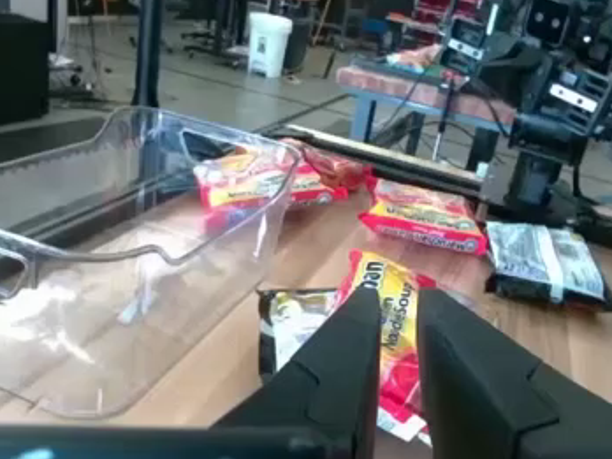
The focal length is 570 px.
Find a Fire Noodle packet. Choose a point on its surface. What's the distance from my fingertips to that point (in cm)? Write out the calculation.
Where the fingertips would meet: pixel (404, 317), depth ≈ 11.0 cm
Fire Noodle packet: pixel (415, 213), depth ≈ 61.2 cm
Forward = object depth - fingertip depth = 61.2 - 11.0 = 50.2 cm
Right of the fingertips ≈ 5.8 cm
Down from the fingertips ≈ -2.3 cm
Straight-line distance = √(forward² + right² + down²) = √(50.2² + 5.8² + (-2.3)²) = 50.6 cm
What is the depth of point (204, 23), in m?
5.540
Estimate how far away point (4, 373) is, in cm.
31.0
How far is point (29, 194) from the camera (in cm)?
41.8
